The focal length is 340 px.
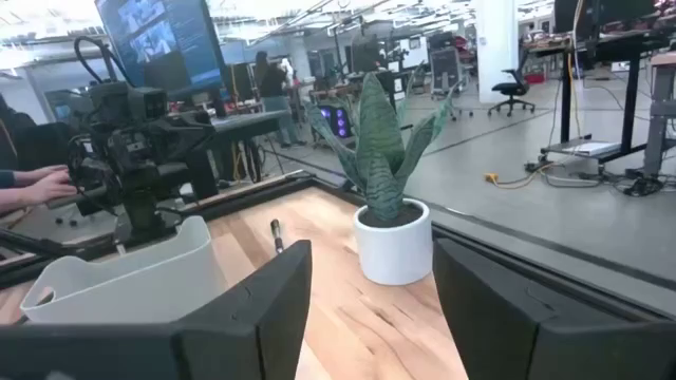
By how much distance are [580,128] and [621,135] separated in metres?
0.470

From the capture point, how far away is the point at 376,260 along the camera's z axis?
41.4 centimetres

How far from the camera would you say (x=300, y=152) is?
5.028 meters

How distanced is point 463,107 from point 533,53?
295.9 cm

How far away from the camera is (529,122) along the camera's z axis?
4.529m

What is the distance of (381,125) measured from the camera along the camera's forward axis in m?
0.347

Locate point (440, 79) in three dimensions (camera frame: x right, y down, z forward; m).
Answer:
(1.450, -1.604, 4.844)

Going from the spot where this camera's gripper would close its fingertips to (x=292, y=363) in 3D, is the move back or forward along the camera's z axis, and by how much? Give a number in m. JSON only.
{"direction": "back", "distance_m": 0.027}

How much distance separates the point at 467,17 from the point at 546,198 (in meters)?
3.439

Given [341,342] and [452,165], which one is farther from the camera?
[452,165]

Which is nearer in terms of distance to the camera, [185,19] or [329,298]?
[329,298]

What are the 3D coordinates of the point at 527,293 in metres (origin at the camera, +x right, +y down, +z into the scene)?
(0.038, 0.020, 0.068)

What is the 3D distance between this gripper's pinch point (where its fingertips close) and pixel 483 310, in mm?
41

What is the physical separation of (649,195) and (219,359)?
10.176 feet

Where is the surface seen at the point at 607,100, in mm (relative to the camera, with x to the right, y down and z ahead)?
(3281, -1123, 4135)

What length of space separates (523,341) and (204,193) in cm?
117.8

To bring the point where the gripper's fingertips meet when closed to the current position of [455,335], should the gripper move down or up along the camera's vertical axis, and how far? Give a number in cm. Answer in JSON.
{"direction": "down", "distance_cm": 1.9}

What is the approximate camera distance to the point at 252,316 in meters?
0.061

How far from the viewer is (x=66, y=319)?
0.366 m

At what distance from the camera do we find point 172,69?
1.179 meters

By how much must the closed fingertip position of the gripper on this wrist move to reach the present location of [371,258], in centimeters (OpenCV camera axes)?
(2.9, 6.1, 31.2)

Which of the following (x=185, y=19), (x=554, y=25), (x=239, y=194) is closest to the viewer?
(x=239, y=194)

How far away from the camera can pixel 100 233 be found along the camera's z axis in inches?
29.38

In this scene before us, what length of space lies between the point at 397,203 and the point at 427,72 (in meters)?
4.797

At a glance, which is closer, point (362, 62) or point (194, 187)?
point (194, 187)

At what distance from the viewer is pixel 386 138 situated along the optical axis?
1.175 feet

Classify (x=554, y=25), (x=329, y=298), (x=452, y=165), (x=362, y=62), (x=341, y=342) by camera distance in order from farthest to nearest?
(x=362, y=62), (x=452, y=165), (x=554, y=25), (x=329, y=298), (x=341, y=342)
